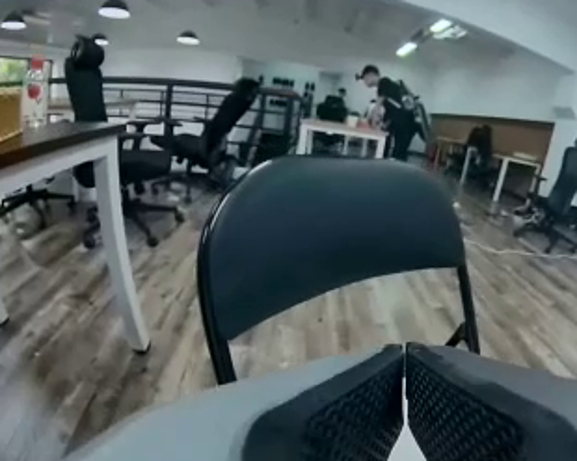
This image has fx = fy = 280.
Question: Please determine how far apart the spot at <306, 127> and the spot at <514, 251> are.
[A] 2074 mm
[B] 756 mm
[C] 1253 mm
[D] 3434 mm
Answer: [A]

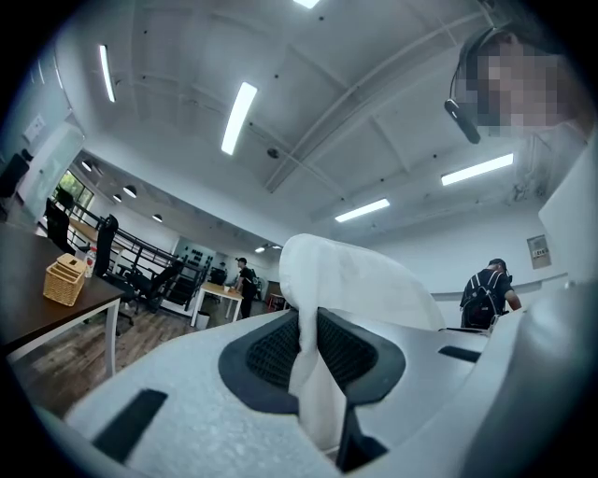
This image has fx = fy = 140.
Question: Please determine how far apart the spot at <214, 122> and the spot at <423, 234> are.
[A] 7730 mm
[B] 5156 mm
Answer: [B]

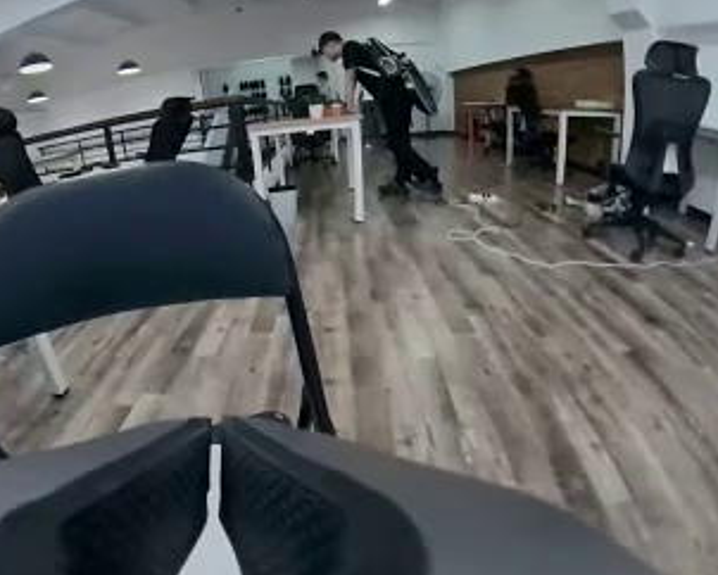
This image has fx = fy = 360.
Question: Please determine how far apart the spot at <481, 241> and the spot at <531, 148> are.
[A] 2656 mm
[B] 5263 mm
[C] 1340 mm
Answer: [A]

